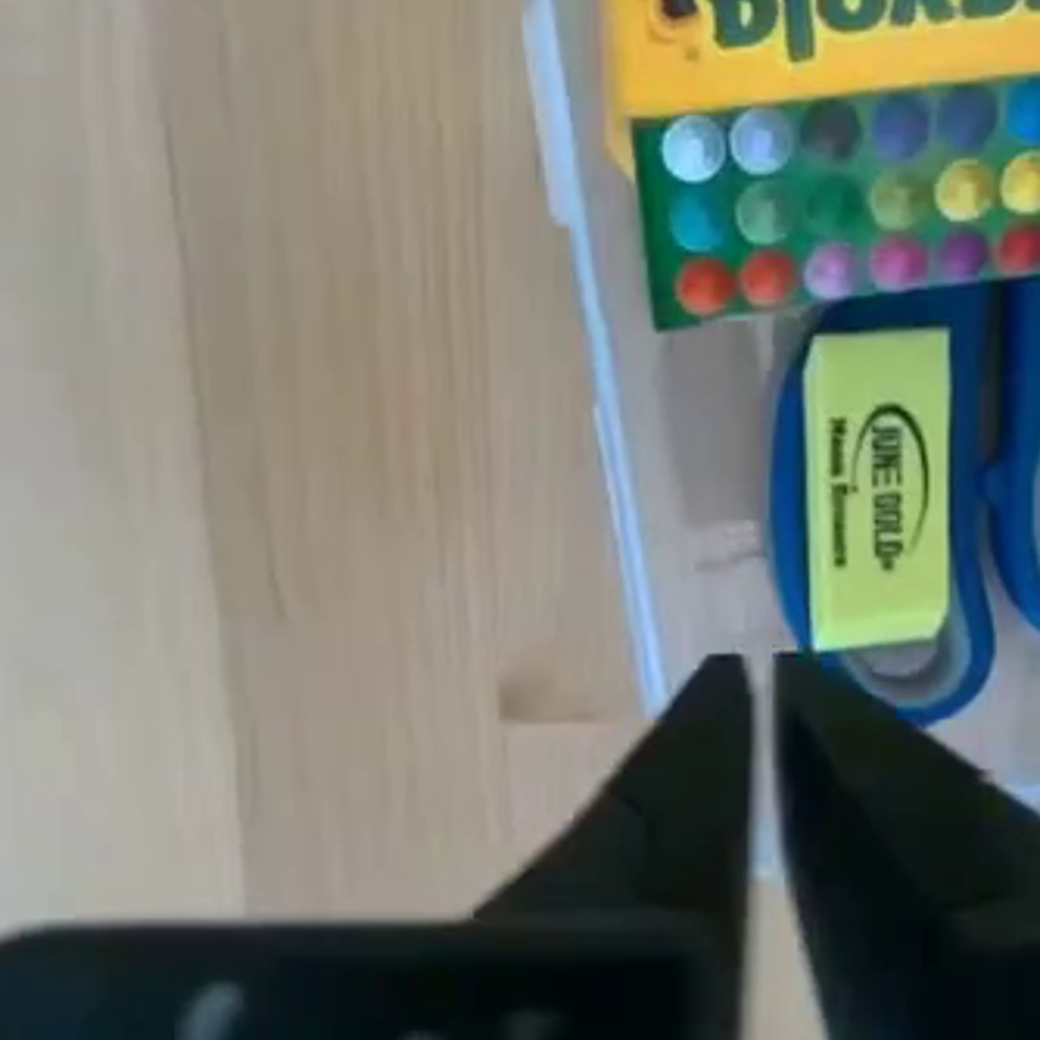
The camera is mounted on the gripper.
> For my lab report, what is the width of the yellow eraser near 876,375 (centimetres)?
I'd put it at 2.1 centimetres.
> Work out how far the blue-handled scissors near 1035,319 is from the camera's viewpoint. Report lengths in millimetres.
Depth: 149 millimetres.
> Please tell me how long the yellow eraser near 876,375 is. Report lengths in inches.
Approximately 1.9 inches.
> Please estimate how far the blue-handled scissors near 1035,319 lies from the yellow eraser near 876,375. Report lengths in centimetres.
I get 2.6 centimetres.
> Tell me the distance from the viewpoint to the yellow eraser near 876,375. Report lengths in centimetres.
Its depth is about 14.5 centimetres.
